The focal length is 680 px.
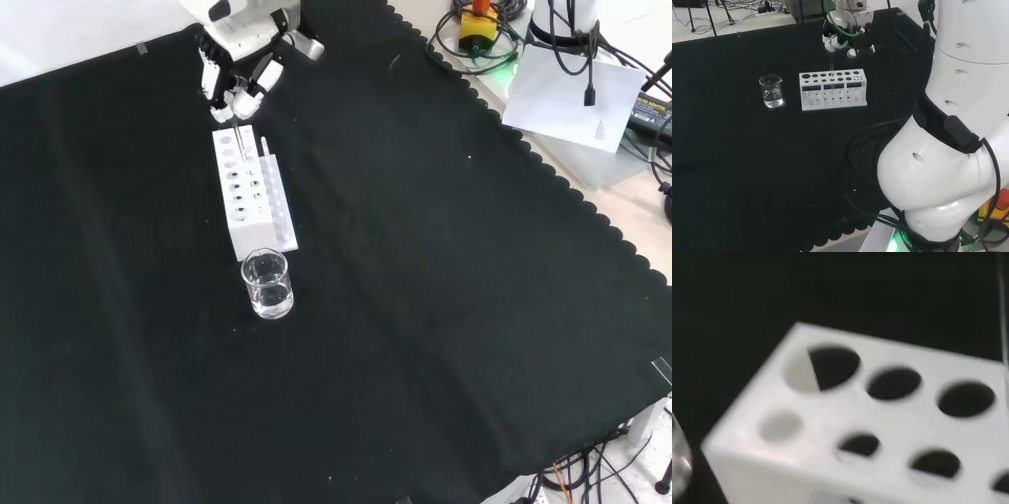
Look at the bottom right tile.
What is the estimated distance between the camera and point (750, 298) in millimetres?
463

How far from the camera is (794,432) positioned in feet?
0.838

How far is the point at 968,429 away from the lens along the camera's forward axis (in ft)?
0.753

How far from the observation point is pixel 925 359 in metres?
0.259

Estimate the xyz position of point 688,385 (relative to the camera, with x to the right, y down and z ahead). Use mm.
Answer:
(-88, 4, 411)

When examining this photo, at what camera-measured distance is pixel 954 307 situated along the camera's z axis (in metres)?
0.419

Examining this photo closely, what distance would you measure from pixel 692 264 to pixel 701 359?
10.7 cm

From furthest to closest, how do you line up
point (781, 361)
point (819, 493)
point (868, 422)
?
point (819, 493), point (781, 361), point (868, 422)

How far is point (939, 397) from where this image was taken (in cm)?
24.6

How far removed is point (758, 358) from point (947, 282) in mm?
130

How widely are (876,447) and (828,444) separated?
0.365 ft

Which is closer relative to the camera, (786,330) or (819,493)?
(819,493)

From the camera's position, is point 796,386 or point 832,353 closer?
point 796,386

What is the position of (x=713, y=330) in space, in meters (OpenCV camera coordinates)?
(-0.080, -0.030, 0.444)

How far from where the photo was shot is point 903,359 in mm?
262

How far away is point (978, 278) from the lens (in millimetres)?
436

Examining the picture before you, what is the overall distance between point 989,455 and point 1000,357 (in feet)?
0.562

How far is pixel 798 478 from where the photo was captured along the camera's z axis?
232 millimetres

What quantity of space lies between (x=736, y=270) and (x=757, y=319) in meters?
0.062

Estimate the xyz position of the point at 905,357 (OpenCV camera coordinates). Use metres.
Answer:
(0.025, -0.008, 0.263)

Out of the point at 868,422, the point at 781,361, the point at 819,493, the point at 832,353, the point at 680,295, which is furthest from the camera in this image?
the point at 680,295

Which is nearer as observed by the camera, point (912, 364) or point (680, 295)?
point (912, 364)

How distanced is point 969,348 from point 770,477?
18.6 centimetres
